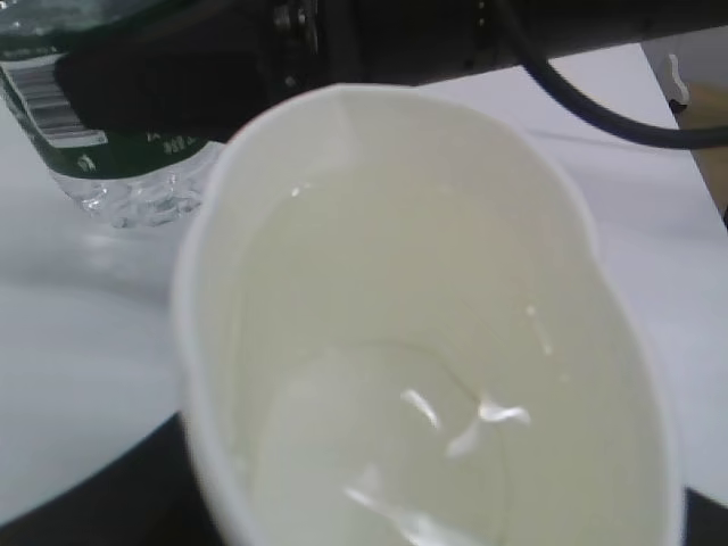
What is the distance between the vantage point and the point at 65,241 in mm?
237

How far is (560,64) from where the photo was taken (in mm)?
395

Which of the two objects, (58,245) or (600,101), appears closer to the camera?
(58,245)

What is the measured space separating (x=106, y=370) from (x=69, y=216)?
0.286ft

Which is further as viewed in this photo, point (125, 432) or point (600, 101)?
point (600, 101)

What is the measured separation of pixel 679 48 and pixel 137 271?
1889 mm

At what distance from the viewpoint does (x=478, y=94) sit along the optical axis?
1.166 ft

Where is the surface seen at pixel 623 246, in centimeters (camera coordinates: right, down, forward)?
(12.2, -0.4, 26.4)

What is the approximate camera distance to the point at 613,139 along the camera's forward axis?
32.9 cm

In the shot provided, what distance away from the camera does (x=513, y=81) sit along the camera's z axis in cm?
37.1

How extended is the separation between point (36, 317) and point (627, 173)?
0.949ft

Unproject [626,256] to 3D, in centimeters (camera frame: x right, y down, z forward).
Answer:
(12.0, 0.1, 25.9)

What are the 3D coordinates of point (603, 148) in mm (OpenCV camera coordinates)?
(137, -61, 322)

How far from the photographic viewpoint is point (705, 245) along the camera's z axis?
26.9 centimetres

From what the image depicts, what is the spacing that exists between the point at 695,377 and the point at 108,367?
215 millimetres

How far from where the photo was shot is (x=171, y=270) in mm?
231

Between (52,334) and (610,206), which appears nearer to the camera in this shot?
(52,334)

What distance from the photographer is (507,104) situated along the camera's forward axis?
350 millimetres

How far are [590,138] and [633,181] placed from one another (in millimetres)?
41

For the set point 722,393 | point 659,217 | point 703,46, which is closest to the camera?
point 722,393

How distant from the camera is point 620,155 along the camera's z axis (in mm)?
318

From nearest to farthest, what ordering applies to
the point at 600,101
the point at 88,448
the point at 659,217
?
the point at 88,448
the point at 659,217
the point at 600,101

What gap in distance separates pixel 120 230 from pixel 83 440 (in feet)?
0.321
